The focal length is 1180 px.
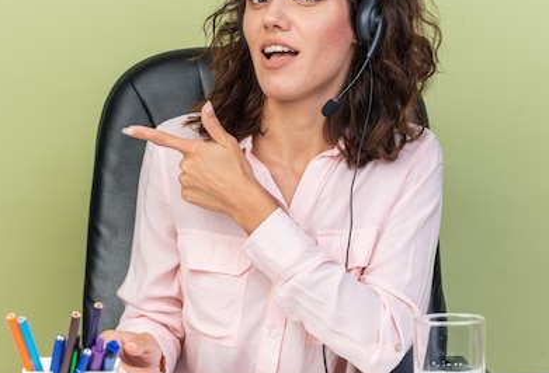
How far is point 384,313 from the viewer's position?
5.29 feet

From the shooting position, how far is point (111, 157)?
1.93 m

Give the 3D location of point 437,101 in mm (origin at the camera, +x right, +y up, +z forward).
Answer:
(319, 166, 2303)

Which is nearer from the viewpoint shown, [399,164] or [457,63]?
[399,164]

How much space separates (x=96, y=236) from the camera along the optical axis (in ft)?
6.34

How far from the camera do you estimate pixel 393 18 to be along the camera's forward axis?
189 centimetres

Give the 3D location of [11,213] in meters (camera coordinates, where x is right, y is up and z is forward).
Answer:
(-0.50, -0.05, 2.24)

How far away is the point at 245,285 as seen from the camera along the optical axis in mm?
1723

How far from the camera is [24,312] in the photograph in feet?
7.47

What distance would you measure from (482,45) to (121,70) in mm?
701

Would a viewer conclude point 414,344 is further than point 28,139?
No

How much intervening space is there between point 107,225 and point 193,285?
0.83ft

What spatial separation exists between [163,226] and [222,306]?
16 centimetres

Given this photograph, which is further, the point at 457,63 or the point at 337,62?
the point at 457,63

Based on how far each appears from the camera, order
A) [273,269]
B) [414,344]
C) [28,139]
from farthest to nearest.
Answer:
[28,139], [273,269], [414,344]

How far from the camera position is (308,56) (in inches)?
68.2

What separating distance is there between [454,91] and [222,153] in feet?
2.64

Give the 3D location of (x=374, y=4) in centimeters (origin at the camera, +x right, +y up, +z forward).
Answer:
(15, 27, 176)

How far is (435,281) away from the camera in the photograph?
6.41 ft

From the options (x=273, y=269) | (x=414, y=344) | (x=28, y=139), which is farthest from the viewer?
(x=28, y=139)

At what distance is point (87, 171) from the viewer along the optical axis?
2251 mm

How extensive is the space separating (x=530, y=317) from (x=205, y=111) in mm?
995

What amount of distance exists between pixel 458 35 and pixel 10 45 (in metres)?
0.86
